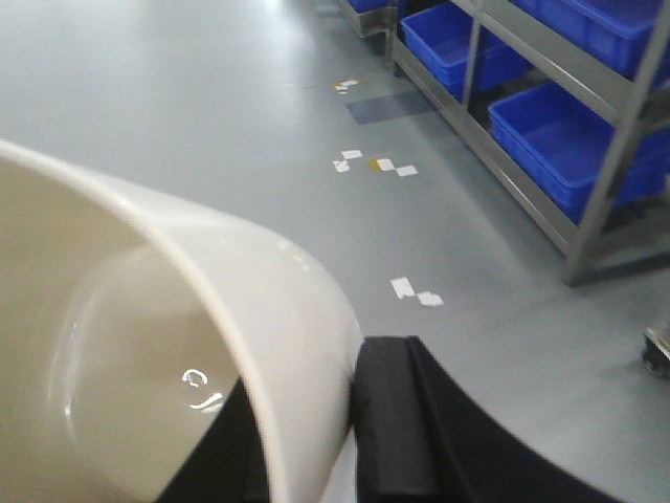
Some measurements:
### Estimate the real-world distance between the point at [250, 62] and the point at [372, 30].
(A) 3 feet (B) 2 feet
(B) 2 feet

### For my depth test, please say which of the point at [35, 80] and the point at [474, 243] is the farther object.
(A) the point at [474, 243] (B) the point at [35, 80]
(B) the point at [35, 80]

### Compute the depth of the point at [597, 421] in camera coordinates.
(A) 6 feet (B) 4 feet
(B) 4 feet

